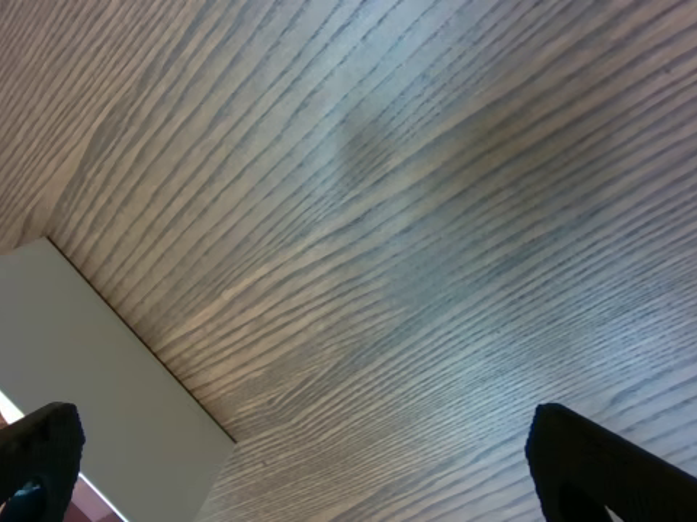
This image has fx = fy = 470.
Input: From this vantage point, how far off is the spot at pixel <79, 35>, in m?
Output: Roughly 0.234 metres from the viewpoint.
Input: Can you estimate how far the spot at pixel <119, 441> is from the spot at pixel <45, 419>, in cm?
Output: approx 21.2 centimetres
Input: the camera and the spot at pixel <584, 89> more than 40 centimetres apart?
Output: nope
